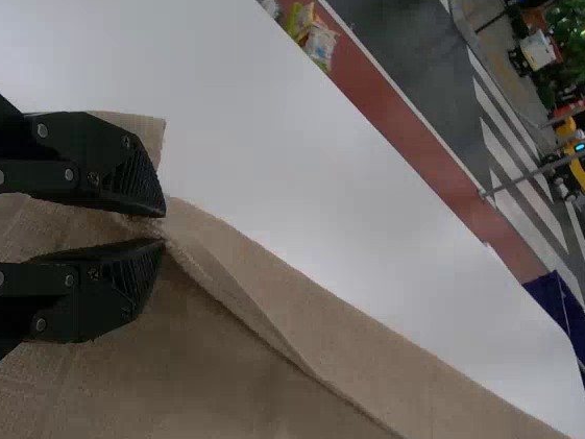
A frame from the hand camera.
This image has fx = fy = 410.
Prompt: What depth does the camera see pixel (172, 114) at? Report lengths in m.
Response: 0.34

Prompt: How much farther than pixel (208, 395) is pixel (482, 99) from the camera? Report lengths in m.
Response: 4.90

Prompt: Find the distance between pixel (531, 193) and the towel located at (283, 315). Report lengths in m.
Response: 5.64

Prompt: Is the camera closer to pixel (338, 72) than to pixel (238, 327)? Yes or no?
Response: no

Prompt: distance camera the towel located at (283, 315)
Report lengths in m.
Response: 0.32

